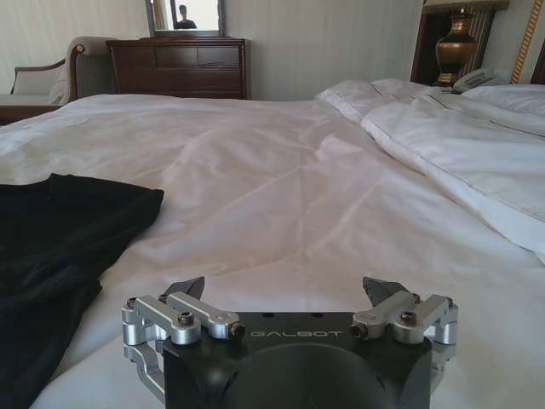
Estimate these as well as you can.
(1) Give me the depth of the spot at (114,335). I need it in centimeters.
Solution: Roughly 28.4 centimeters
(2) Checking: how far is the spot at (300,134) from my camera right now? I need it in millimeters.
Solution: Roughly 823 millimeters
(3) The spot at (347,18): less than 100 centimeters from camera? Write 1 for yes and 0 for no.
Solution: 0
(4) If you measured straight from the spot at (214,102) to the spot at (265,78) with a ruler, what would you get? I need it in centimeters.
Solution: Roughly 211.1 centimeters
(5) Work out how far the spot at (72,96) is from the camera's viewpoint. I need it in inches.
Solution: Roughly 106.0 inches
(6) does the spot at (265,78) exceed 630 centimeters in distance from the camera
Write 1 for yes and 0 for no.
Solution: 0
